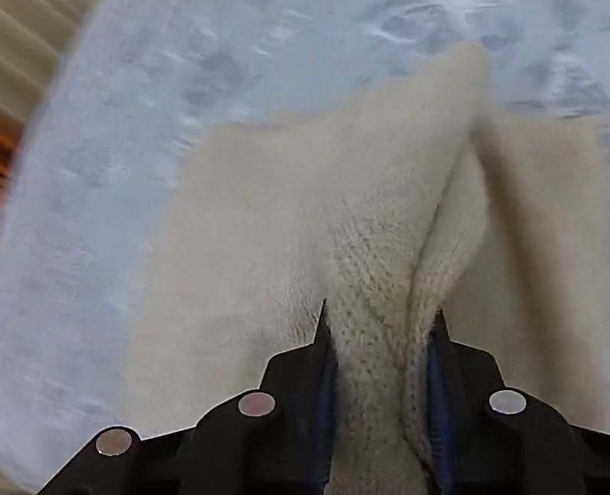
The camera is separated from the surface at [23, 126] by 56.9 inches.
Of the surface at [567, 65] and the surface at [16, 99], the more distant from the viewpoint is the surface at [16, 99].
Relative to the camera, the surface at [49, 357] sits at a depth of 19.2 inches.
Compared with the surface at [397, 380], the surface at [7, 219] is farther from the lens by 26.3 inches.
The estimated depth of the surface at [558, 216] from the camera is 8.1 inches.
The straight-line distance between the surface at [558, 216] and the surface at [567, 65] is 4.5 inches.
